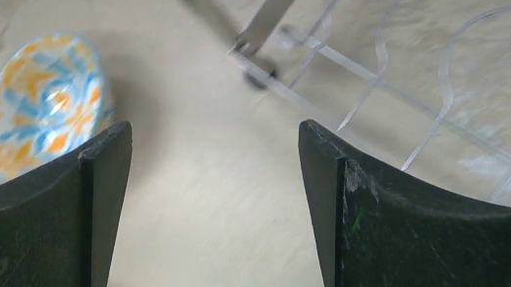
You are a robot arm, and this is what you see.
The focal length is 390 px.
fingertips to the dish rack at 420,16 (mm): 191
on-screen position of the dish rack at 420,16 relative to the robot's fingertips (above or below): above
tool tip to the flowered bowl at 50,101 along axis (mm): 126
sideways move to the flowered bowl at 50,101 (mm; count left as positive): 149
